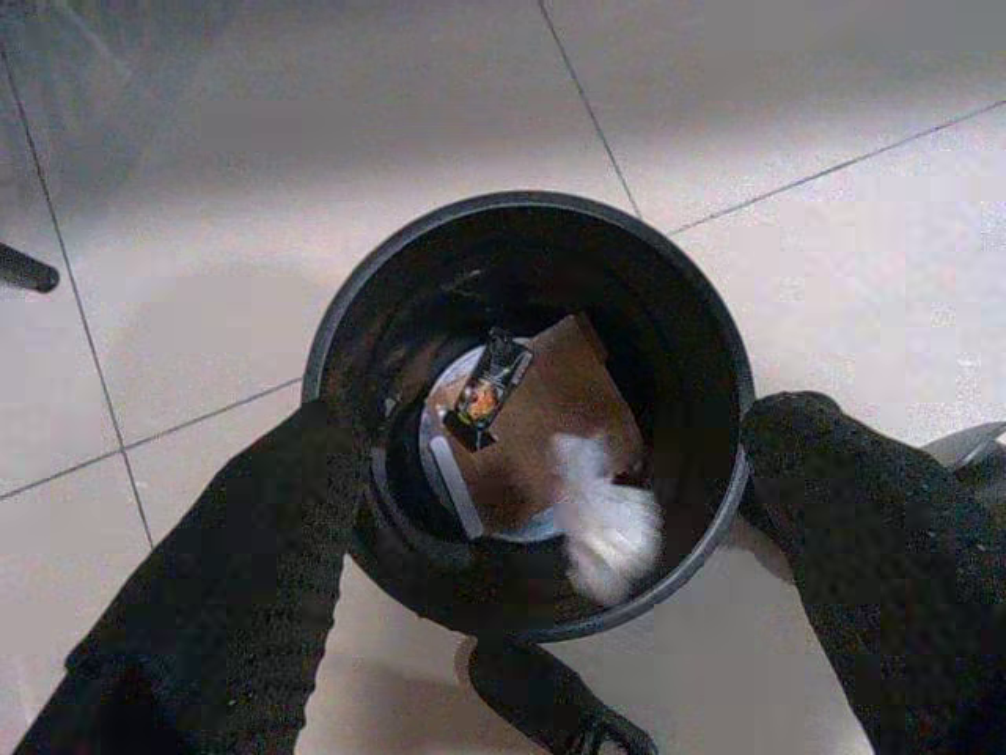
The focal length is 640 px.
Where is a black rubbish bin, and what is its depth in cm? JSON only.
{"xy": [519, 260], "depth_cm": 42.9}
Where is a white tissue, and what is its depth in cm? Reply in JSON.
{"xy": [609, 519], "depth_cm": 51.0}
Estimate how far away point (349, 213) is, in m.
0.621
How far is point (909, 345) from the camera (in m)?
0.602
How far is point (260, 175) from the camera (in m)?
0.629
